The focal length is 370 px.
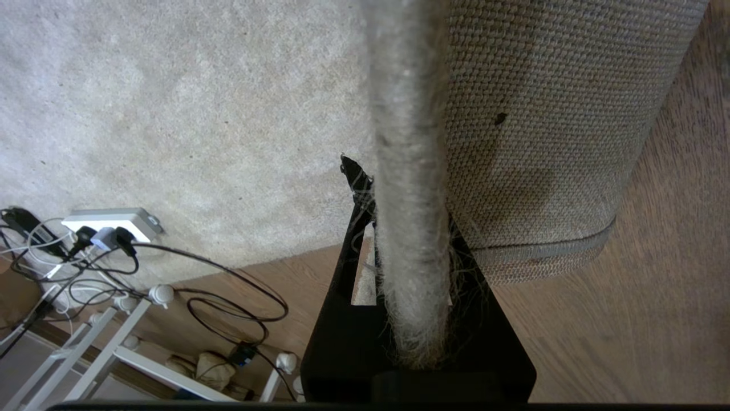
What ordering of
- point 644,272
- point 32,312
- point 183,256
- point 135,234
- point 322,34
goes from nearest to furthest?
point 322,34 → point 644,272 → point 135,234 → point 183,256 → point 32,312

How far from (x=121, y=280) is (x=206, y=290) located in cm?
22.7

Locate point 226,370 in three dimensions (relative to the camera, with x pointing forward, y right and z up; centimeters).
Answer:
(102.3, -38.8, -44.8)

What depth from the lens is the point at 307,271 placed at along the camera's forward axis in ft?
1.987

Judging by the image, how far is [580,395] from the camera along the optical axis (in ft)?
2.143

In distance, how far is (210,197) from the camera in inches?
20.98

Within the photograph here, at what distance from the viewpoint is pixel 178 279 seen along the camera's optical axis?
76.7cm

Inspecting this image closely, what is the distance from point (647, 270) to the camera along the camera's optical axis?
0.404m

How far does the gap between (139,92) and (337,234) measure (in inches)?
11.51

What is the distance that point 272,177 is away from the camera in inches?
18.26

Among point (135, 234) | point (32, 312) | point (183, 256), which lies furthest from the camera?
point (32, 312)

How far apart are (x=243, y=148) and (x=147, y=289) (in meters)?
0.614

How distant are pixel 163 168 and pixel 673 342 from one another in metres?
0.717

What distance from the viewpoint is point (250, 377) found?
1048 millimetres

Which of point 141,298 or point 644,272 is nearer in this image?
point 644,272

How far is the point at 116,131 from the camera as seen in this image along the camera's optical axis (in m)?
0.481

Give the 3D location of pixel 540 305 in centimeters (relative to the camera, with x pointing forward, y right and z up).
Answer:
(50.5, 23.8, -13.1)

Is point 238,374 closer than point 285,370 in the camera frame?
No

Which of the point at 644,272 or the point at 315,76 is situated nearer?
the point at 315,76

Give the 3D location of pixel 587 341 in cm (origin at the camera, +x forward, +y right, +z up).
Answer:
(53.2, 31.9, -19.1)

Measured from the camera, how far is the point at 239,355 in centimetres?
94.7

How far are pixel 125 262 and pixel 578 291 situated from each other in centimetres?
79.4

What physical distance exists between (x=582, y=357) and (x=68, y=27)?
30.86 inches
